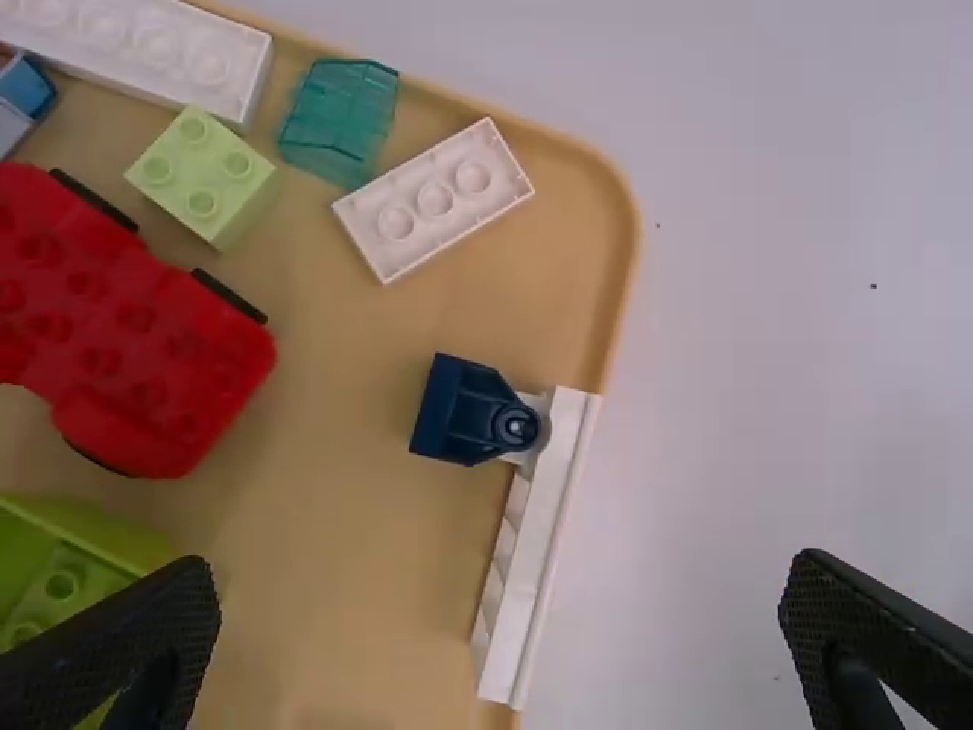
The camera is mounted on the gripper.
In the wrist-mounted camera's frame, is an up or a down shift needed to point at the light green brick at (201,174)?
Up
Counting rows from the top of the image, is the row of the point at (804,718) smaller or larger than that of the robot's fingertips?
Larger
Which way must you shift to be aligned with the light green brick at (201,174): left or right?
Left
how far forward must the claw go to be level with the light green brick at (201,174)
5 inches
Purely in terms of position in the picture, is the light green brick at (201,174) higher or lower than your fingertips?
Higher
